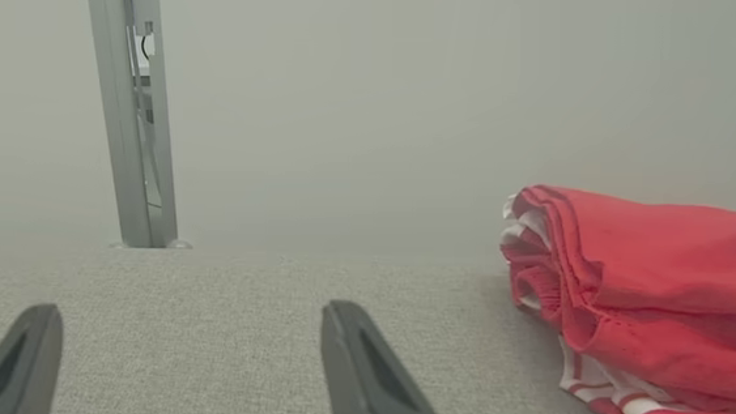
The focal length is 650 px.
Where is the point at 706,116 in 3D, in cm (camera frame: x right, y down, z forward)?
(31.7, -8.8, 73.2)

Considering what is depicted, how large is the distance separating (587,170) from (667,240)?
1.367 ft

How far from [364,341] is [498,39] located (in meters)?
0.640

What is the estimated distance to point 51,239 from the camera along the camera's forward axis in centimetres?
75.5

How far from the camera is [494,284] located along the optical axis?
452mm

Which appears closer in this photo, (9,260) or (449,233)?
(9,260)

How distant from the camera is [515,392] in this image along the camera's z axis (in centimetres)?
33.5

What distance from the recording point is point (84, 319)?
14.10 inches

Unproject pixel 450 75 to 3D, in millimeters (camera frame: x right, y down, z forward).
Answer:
(79, -135, 709)

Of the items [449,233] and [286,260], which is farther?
[449,233]

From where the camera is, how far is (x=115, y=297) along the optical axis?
38.9 cm

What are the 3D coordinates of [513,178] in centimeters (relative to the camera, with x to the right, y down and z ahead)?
(14.7, -3.1, 75.3)

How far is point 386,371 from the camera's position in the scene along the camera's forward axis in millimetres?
93

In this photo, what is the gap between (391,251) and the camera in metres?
0.786

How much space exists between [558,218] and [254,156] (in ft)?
1.480

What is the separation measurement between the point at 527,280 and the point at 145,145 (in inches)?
19.39

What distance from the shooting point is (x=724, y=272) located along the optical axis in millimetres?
330

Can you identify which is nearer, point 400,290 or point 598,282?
point 598,282

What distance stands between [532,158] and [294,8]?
0.293 metres

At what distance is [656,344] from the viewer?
0.995ft

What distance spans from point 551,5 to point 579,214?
396mm

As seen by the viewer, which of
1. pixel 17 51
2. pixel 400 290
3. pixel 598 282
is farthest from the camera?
pixel 17 51

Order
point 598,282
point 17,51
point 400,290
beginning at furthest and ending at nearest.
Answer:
point 17,51, point 400,290, point 598,282
